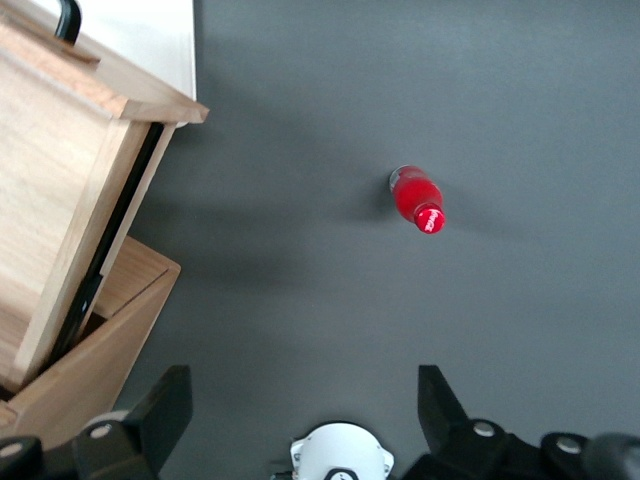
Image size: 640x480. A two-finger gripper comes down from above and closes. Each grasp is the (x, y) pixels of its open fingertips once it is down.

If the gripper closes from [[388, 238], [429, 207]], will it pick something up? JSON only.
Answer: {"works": false, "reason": "finger_hits_object"}

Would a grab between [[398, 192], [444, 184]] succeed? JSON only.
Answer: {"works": false, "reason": "slips"}

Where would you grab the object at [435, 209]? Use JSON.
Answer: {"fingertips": [[391, 216], [457, 198]]}

